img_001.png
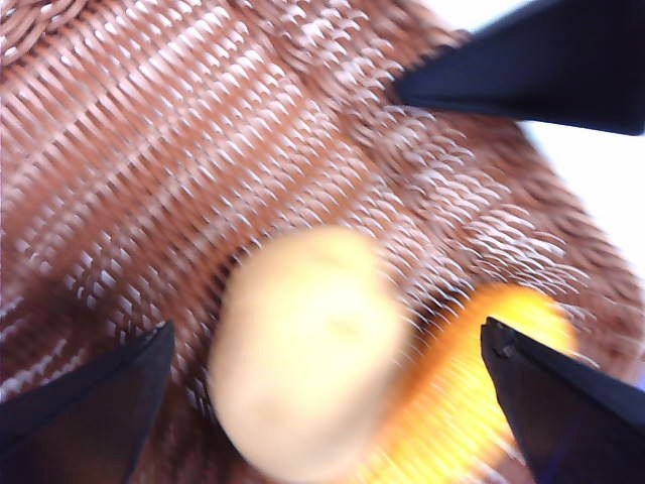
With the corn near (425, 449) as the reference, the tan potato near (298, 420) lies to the left in the picture.
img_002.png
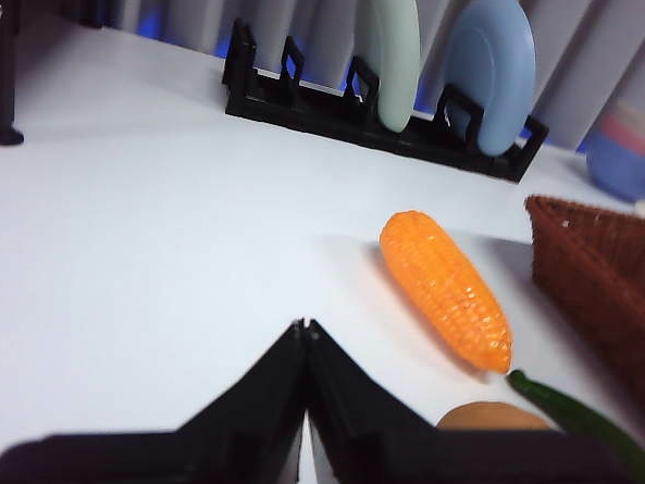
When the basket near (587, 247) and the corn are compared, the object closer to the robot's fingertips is the corn.
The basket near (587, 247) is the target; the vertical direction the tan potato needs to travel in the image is up.
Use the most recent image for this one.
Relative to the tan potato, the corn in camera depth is farther.
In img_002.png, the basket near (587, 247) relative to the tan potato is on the right.
